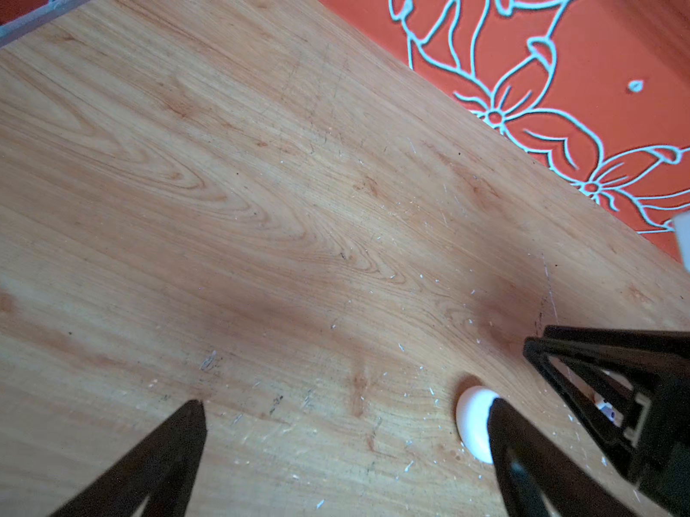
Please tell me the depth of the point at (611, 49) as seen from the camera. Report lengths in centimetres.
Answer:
38 centimetres
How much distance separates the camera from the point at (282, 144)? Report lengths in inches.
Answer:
11 inches
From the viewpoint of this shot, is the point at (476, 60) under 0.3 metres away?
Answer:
no
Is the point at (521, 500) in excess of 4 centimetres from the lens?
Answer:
yes
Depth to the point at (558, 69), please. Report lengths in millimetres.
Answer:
409 millimetres
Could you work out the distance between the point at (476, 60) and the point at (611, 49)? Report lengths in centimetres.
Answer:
17 centimetres
